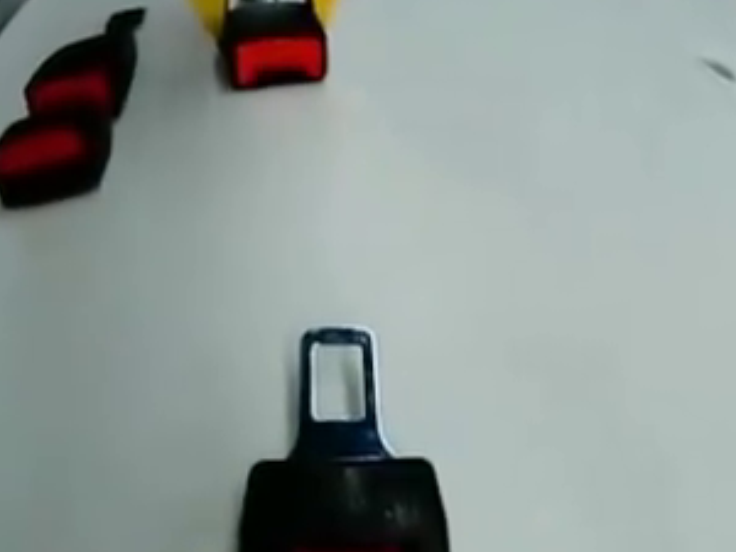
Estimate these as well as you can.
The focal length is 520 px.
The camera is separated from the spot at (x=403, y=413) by 6 in.
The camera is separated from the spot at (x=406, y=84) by 10 in.
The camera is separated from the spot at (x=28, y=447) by 5 in.
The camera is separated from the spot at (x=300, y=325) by 7 in.
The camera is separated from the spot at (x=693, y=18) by 18 in.
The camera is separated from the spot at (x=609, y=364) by 7 in.
